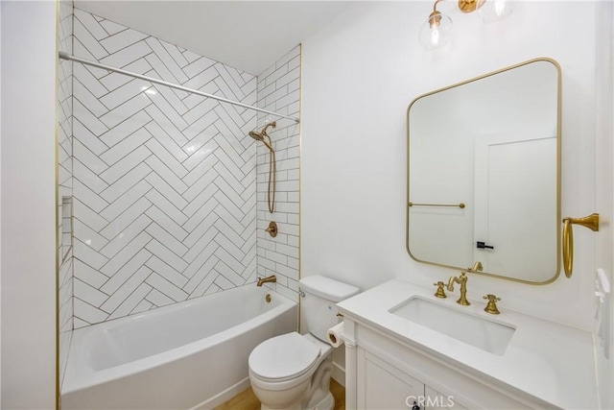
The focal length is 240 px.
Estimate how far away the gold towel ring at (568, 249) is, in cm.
67.8
